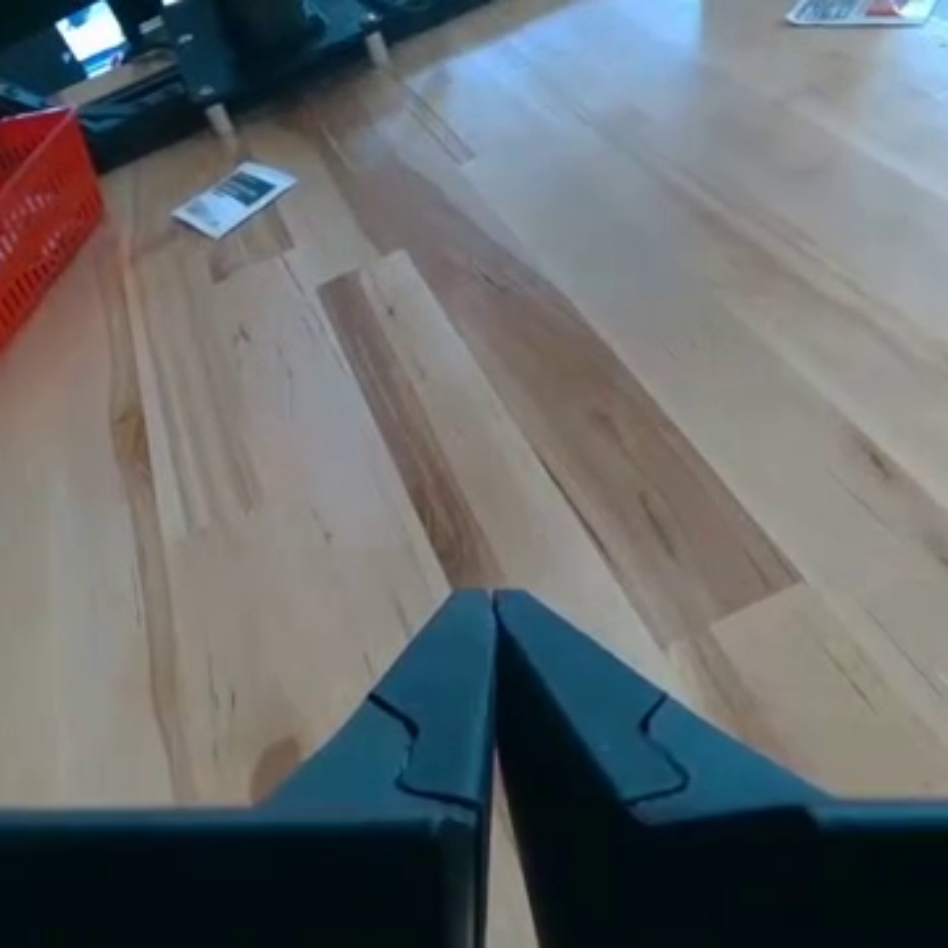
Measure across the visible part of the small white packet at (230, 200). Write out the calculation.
Real size ≈ 5.7 cm
Opposite edges: (194, 226), (276, 169)
Size in pixels = √((276 - 194)² + (226 - 169)²) = 100 px
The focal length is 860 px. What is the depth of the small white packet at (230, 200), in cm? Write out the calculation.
Distance = focal length × real size / size in pixels = 860 × 5.7 / 100 = 49.0 cm
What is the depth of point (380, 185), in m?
0.43
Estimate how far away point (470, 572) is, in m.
0.26
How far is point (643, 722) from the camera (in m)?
0.07
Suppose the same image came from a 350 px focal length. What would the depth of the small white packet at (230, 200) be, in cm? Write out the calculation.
Distance = focal length × real size / size in pixels = 350 × 5.7 / 100 = 19.9 cm
